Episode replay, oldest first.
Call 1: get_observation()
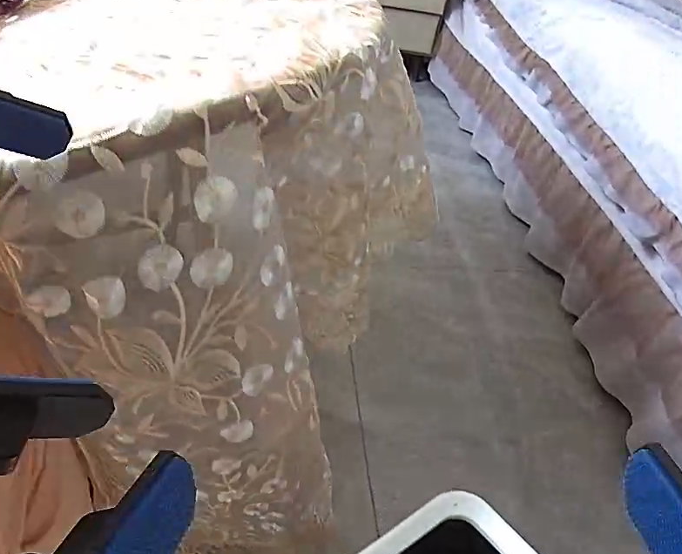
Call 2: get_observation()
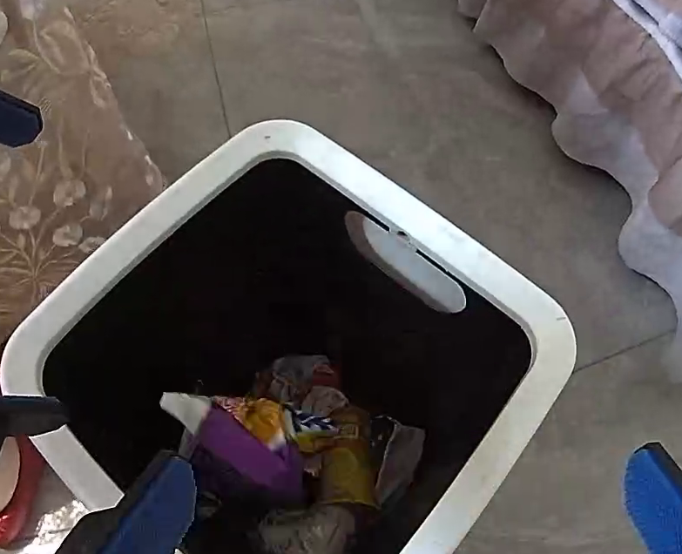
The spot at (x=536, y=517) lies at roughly 45.7cm from the camera.
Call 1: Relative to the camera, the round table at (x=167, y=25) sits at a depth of 35.1cm.
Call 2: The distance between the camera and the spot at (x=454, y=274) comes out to 25.7cm.
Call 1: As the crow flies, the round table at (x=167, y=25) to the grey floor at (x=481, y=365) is 70.5cm.
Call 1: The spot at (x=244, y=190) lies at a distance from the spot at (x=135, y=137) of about 6.7cm.
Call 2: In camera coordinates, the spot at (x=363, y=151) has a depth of 66.7cm.
